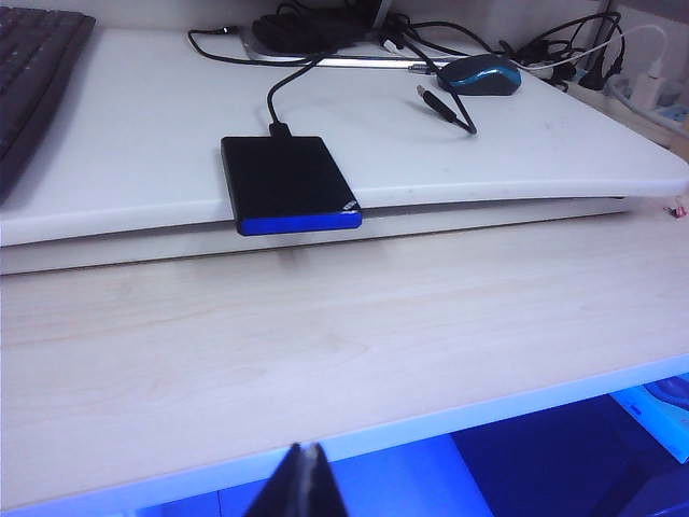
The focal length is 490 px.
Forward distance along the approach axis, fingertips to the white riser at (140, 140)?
11.9 in
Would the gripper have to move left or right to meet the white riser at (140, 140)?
left
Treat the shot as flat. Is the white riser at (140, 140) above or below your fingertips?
above
